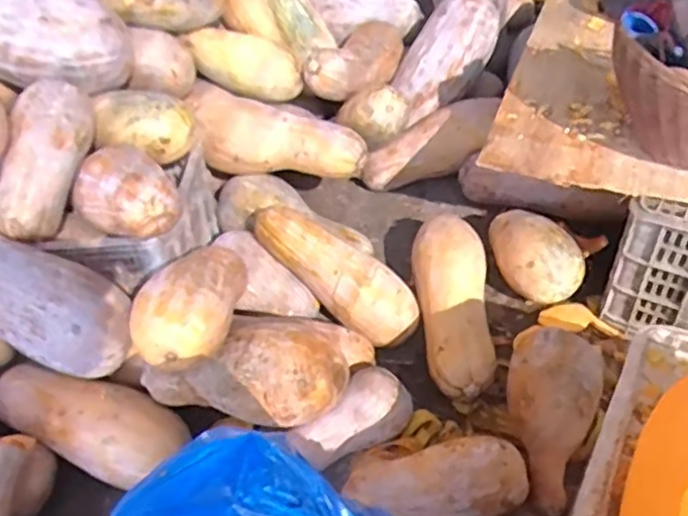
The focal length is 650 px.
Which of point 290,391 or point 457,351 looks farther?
point 457,351

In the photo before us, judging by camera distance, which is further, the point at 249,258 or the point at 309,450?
the point at 249,258

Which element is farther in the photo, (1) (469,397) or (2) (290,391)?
(1) (469,397)

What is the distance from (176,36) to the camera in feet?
4.328

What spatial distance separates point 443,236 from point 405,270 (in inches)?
5.16

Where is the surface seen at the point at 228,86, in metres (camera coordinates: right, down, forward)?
(-0.238, -0.354, 1.344)

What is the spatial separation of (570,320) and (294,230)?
513 millimetres

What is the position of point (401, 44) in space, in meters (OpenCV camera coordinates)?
(0.138, -0.510, 1.569)

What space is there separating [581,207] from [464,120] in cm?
30.1

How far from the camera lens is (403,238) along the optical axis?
1.347m

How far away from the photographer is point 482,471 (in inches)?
33.71

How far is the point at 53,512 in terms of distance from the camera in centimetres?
93.2

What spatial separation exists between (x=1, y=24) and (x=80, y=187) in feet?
1.096

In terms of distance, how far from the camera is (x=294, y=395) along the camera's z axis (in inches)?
35.51

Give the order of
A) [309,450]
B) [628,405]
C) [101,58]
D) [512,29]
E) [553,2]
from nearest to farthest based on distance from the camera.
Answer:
[628,405], [309,450], [101,58], [553,2], [512,29]

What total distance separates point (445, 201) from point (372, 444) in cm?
64.7

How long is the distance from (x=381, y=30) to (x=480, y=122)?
35.5cm

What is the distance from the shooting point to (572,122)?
112.8cm

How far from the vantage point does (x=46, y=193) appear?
3.293 ft

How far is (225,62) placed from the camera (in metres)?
1.341

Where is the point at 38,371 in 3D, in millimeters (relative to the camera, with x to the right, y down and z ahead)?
(-461, 171, 972)

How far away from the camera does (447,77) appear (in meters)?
1.456

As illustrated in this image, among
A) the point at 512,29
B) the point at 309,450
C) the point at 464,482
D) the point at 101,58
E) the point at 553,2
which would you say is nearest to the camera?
the point at 464,482
